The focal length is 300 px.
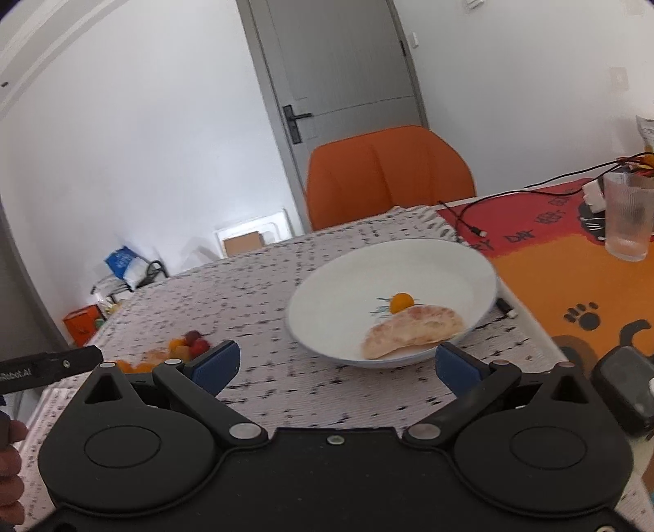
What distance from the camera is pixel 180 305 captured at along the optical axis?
45.7 cm

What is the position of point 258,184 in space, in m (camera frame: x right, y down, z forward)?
(-0.451, -0.499, 1.686)

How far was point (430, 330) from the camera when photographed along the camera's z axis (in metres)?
0.234

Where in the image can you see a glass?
(628, 217)

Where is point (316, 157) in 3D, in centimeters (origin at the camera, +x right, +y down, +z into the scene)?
(-5.3, -30.5, 78.5)

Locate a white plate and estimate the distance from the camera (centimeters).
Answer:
(450, 262), 31.5 centimeters

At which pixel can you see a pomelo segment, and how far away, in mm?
(413, 330), 243 mm

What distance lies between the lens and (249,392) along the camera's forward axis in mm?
253

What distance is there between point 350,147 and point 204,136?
3.828 feet

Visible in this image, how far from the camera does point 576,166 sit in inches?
23.85

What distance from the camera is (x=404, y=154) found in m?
0.810

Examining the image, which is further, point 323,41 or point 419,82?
point 419,82

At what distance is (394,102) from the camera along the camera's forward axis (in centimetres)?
153.3

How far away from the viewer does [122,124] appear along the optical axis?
1414 mm

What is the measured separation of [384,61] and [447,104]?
487mm

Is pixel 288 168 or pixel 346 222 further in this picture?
pixel 288 168

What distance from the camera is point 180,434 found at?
0.164 feet

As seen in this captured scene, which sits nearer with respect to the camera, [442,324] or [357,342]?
[442,324]

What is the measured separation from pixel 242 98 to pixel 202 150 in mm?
380

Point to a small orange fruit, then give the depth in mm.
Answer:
[401, 302], 291 mm

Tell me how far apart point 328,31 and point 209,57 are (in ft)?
2.285

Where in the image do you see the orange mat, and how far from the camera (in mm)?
(572, 278), 267 mm
